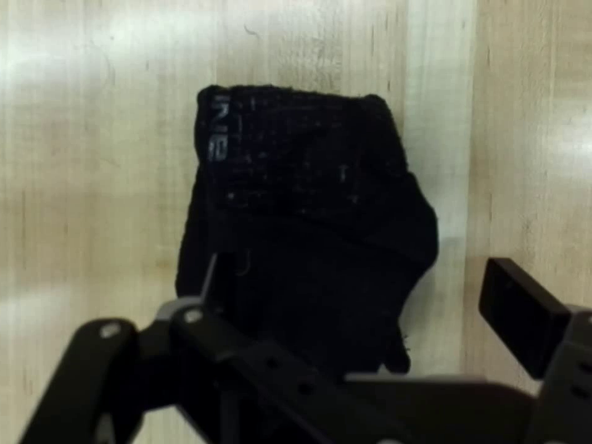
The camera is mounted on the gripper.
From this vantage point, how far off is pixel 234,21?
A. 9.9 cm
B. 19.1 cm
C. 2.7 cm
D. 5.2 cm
B. 19.1 cm
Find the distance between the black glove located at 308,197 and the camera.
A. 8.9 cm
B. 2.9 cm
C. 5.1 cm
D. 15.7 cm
D. 15.7 cm
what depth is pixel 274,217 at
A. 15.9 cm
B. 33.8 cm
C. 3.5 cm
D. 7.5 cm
A. 15.9 cm
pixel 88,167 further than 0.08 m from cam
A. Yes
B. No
A. Yes
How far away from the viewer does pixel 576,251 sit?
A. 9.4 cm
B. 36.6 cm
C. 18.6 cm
C. 18.6 cm
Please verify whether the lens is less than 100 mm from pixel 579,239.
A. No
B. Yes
A. No
